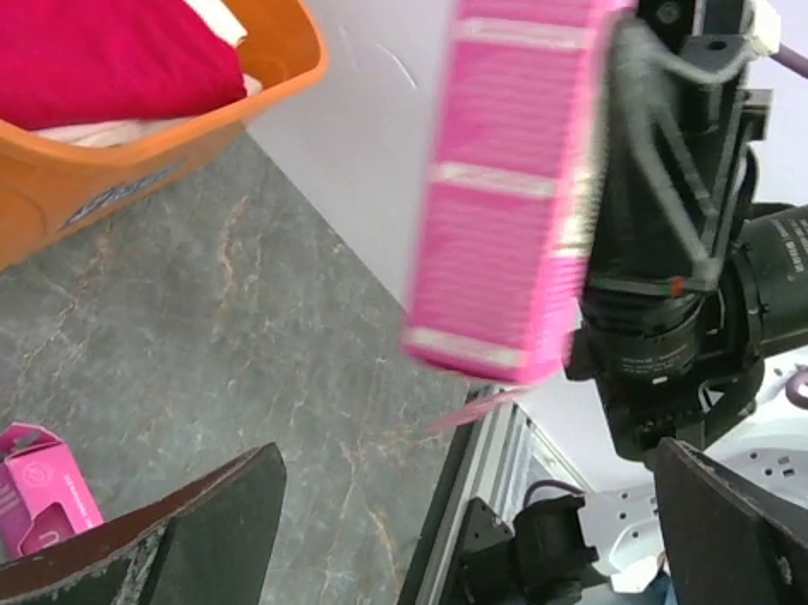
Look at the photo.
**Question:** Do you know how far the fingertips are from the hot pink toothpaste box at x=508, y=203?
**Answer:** 6 cm

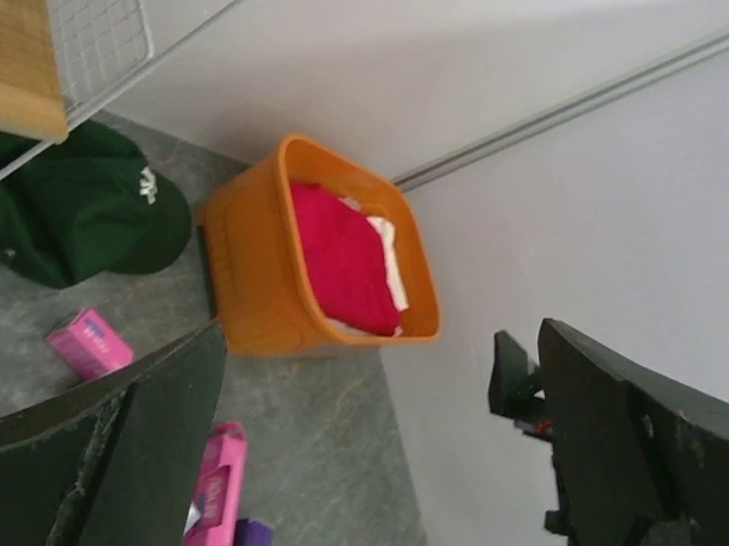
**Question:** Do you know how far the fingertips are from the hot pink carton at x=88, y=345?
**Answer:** 45 cm

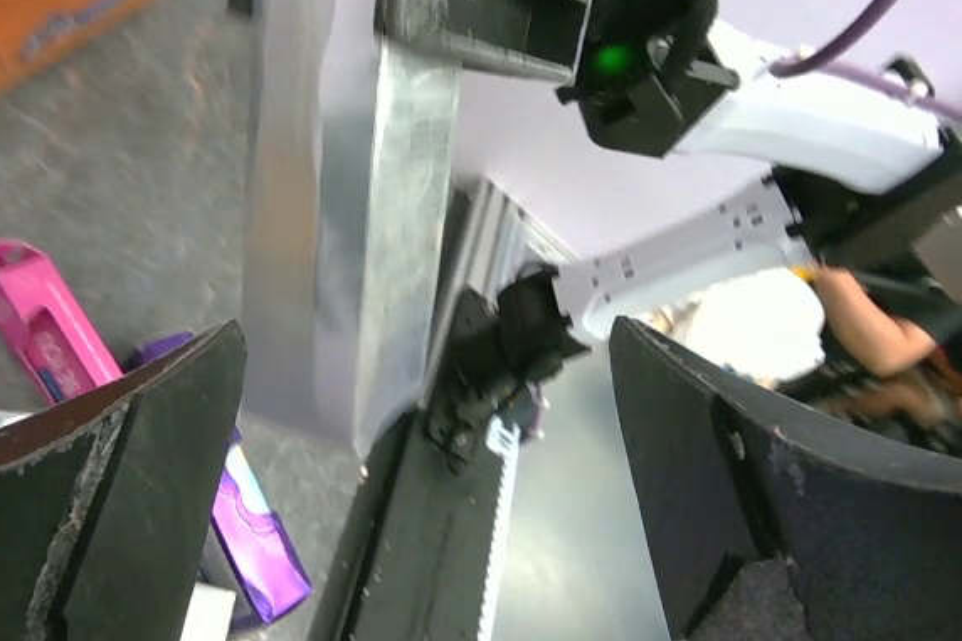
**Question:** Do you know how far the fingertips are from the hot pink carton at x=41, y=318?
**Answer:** 34 cm

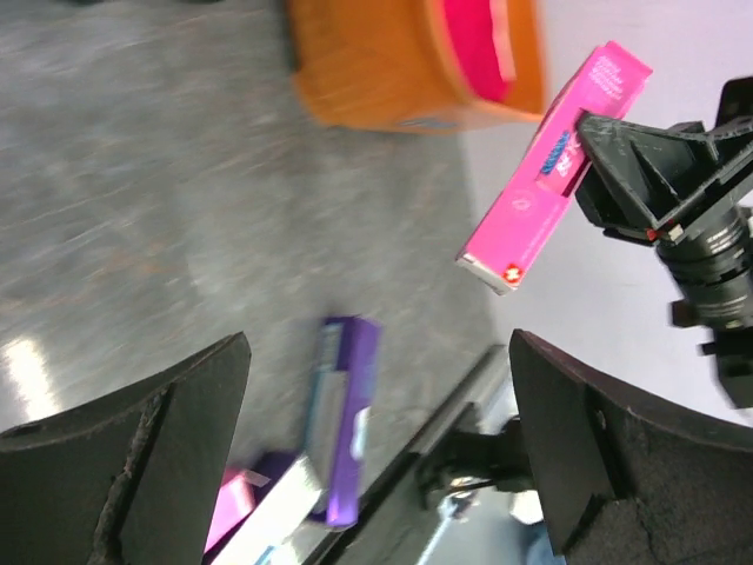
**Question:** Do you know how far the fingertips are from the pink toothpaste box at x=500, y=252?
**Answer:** 13 cm

